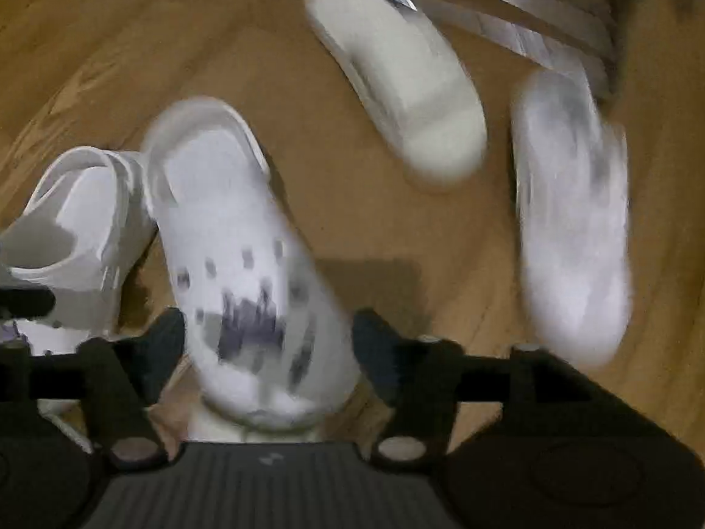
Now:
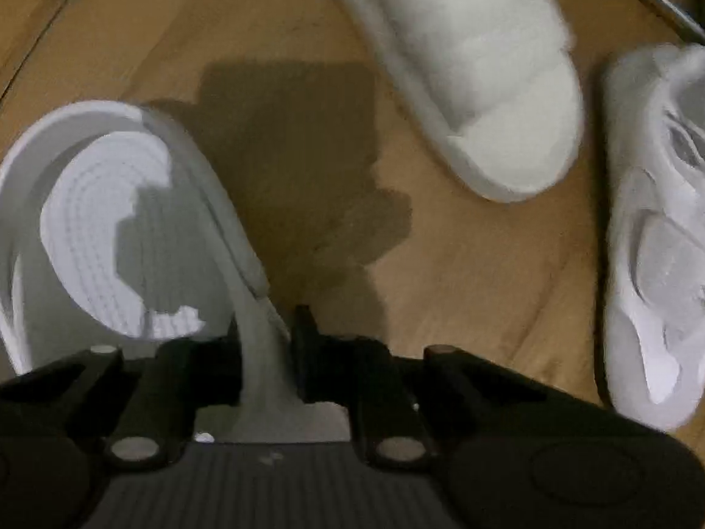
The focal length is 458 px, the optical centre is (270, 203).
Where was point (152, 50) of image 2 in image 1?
[242, 97]
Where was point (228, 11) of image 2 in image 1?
[285, 81]
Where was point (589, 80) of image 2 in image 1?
[505, 123]
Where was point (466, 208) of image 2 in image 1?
[411, 189]
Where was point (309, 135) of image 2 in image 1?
[321, 145]
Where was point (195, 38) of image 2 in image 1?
[266, 93]
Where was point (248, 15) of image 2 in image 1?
[295, 84]
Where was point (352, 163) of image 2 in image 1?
[344, 160]
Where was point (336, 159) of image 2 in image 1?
[335, 157]
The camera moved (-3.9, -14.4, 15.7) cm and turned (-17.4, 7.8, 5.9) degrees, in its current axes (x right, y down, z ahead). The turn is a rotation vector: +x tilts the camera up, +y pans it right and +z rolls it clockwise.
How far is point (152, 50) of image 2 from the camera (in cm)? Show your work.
Same point in image 1: (242, 97)
Lens distortion: too large to triangulate
Depth by eye: about 22.5 cm
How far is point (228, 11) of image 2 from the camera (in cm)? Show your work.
Same point in image 1: (285, 81)
Lens distortion: too large to triangulate
Depth by eye: about 22.6 cm
